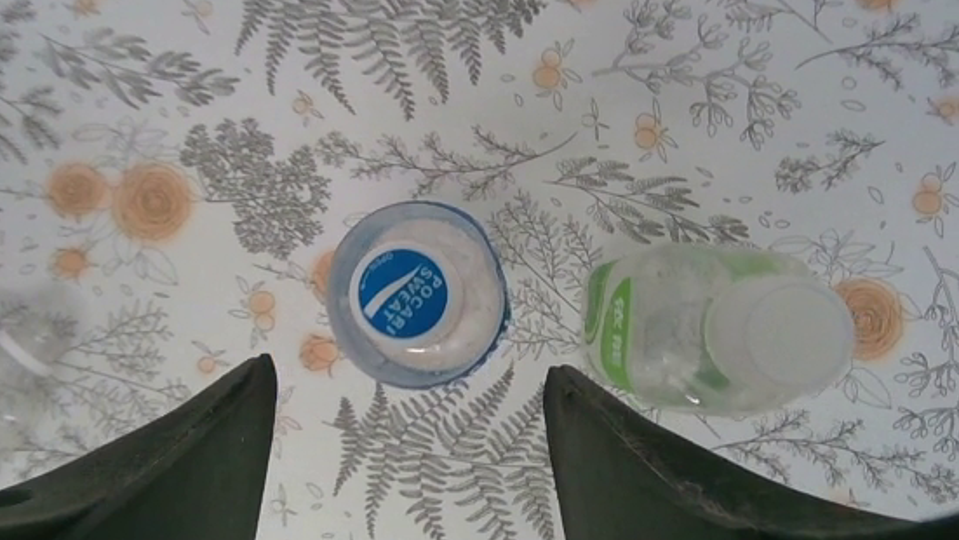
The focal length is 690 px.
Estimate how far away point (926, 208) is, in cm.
33.2
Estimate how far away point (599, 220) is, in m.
0.340
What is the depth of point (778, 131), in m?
0.337
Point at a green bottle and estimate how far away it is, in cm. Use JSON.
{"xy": [719, 330], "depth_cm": 18.9}
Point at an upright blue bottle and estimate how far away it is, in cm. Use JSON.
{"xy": [418, 297], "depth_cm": 18.5}
